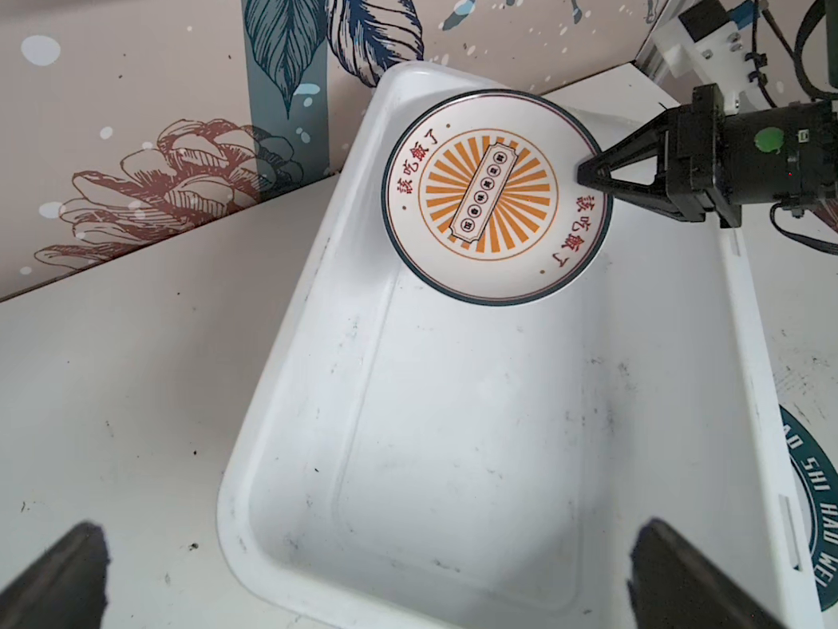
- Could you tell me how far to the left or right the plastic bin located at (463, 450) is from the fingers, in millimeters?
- right by 85 mm
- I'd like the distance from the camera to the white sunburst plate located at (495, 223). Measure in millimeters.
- around 434 mm
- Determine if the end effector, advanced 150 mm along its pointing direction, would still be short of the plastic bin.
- yes
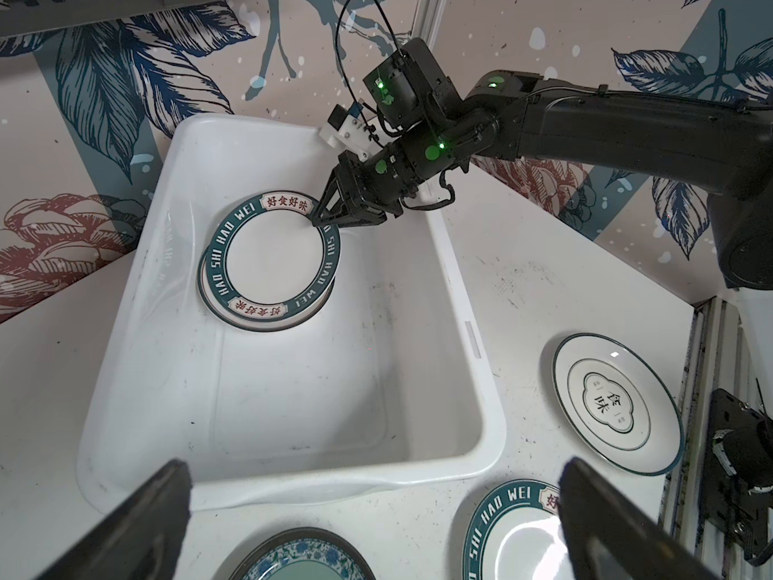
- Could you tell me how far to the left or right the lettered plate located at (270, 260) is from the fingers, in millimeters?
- left by 134 mm
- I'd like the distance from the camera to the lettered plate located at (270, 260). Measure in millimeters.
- around 510 mm
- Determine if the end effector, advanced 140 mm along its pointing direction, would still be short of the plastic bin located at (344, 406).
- yes
